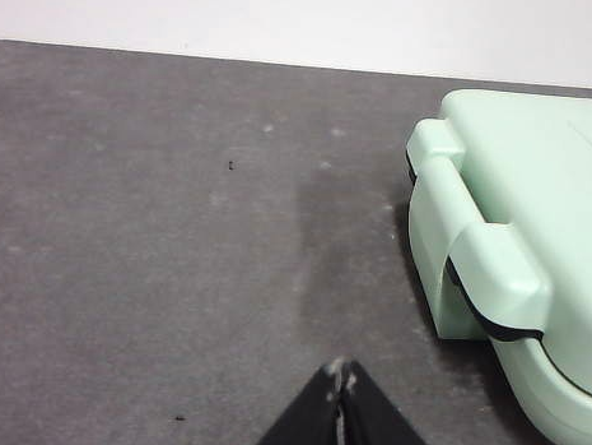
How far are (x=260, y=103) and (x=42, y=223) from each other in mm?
265

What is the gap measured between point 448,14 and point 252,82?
0.246m

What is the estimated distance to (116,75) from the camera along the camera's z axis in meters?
0.612

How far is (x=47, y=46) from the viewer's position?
67.3cm

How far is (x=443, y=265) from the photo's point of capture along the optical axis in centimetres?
27.4

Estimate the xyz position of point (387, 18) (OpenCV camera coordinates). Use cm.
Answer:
(10.7, -23.6, 67.4)

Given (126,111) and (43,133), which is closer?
(43,133)

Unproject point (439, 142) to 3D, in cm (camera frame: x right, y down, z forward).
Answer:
(8.3, -4.7, 33.1)

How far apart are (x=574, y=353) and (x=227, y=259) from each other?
8.22 inches

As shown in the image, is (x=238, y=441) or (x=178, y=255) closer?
(x=238, y=441)

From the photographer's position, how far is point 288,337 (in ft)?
0.979

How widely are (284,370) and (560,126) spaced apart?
21.6 centimetres

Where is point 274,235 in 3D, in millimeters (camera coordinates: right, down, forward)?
(-14, 8, 379)

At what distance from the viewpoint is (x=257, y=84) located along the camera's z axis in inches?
24.57

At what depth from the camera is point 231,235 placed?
1.234 feet

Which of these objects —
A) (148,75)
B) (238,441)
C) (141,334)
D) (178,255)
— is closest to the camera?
(238,441)

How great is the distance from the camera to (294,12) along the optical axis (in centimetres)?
66.7

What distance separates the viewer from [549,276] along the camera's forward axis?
219mm

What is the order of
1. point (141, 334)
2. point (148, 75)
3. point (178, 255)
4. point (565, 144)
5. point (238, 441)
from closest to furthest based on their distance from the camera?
1. point (238, 441)
2. point (141, 334)
3. point (565, 144)
4. point (178, 255)
5. point (148, 75)

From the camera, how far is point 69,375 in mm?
269

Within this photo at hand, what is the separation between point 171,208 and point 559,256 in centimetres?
25.8

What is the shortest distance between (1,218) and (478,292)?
293 millimetres

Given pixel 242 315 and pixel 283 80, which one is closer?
pixel 242 315
